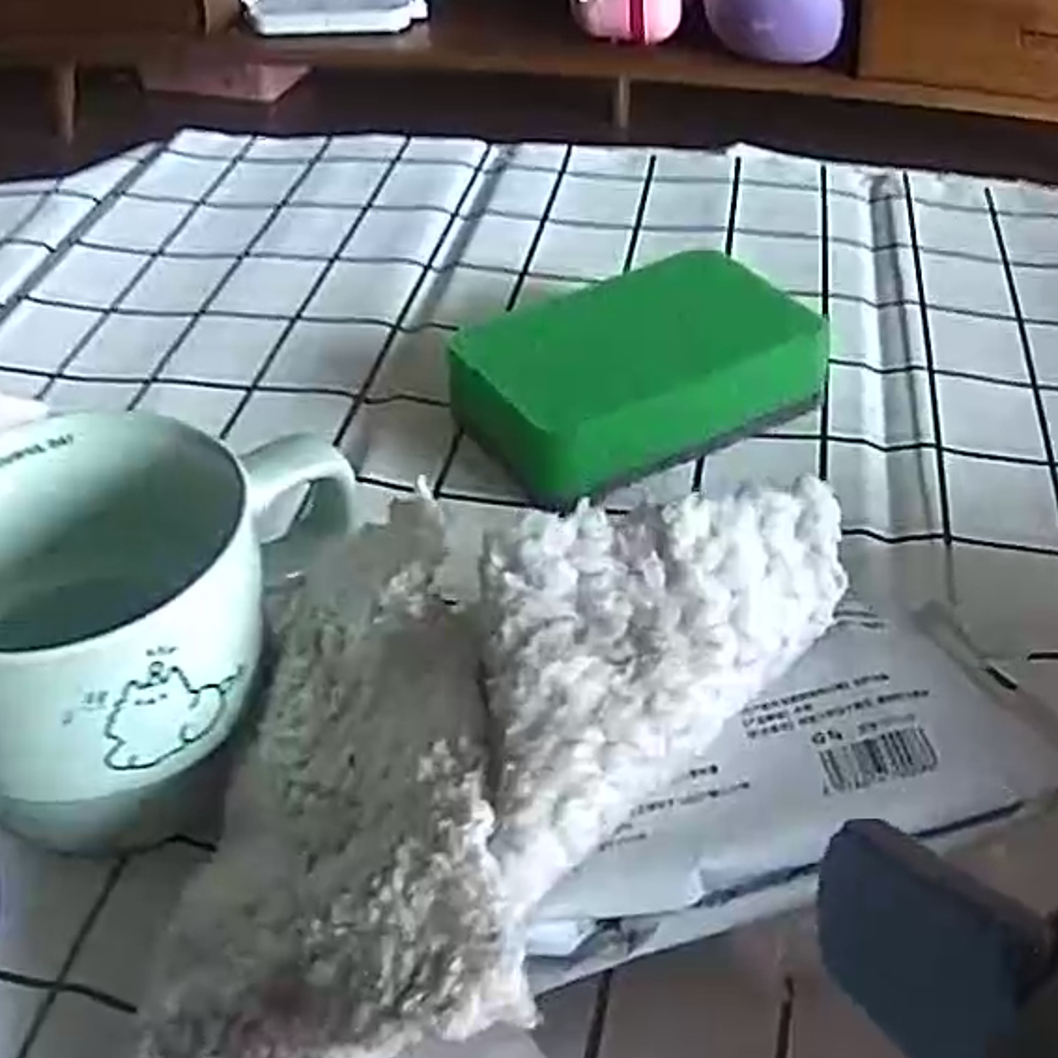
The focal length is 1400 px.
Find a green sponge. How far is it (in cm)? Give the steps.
Position in the image: (627, 376)
Opposite edges: (471, 433), (813, 311)
Span in the image = sqrt((813 - 471)^2 + (433 - 311)^2) = 363 px
True span ≈ 11.1 cm
Distance = focal length * true span / span in the image = 1400 * 11.1 / 363 = 42.8 cm
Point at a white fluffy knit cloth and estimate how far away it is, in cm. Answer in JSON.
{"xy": [460, 731], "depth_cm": 24.6}
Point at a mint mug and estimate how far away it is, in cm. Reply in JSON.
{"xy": [66, 578], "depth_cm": 32.8}
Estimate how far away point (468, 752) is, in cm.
24.1
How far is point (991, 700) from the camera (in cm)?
25.4
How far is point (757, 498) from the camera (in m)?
0.255
